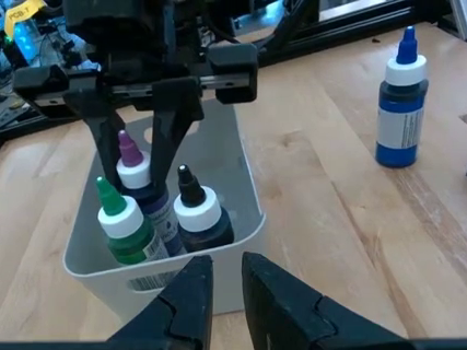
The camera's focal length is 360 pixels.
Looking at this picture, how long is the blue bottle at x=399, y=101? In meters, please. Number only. 0.116
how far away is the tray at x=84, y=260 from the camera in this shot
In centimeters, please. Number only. 25.4
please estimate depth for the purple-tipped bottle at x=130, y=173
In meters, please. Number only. 0.246
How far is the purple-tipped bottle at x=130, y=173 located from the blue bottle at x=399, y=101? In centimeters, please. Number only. 22.0
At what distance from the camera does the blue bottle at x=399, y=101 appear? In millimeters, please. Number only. 281
